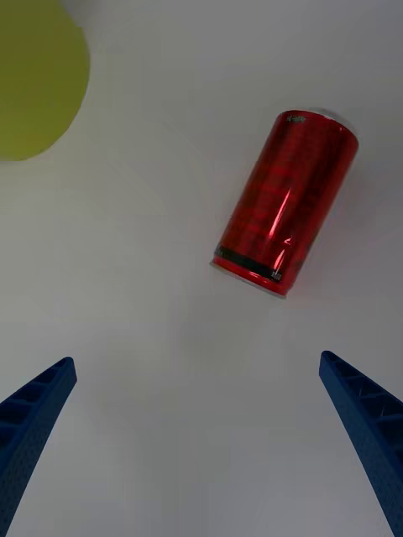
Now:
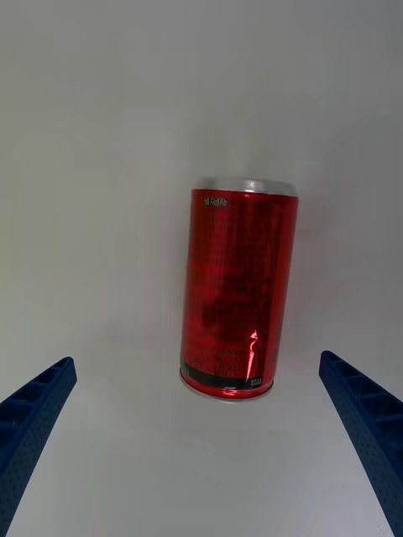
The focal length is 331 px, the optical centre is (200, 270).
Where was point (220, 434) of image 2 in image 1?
[217, 348]
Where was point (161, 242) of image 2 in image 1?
[230, 169]
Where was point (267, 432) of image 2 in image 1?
[262, 355]
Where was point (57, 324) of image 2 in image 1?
[111, 220]
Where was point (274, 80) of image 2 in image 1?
[364, 69]
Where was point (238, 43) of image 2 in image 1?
[345, 37]
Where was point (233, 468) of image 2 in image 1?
[217, 385]
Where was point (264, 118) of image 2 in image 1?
[347, 95]
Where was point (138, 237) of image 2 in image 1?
[212, 161]
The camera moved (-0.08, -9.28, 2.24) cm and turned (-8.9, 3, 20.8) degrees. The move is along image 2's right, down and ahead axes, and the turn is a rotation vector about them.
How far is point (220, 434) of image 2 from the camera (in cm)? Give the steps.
Match in image 1: (217, 348)
Lens distortion: small
Without the rotation = (217, 348) rotated by (8.9, -3, -20.8) degrees = (217, 288)
Disparity in y = 288 - 434 = -146 px
Pixels from centre = 288 - 270 = 18 px
Depth = (focal length × move down - pixels from centre × move ahead) / disparity = (331 × (-9.28) - 18 × 2.24) / (-146) = (-3071.68 - 40.32) / (-146) = -3112 / (-146) = 21.3 cm
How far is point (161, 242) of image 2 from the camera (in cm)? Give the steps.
Match in image 1: (230, 169)
Lens distortion: small
Without the rotation = (230, 169) rotated by (8.9, -3, -20.8) degrees = (164, 109)
Disparity in y = 109 - 242 = -133 px
Pixels from centre = 109 - 270 = -161 px
Depth = (focal length × move down - pixels from centre × move ahead) / disparity = (331 × (-9.28) - (-161) × 2.24) / (-133) = (-3071.68 - (-360.64)) / (-133) = -2711.04 / (-133) = 20.4 cm
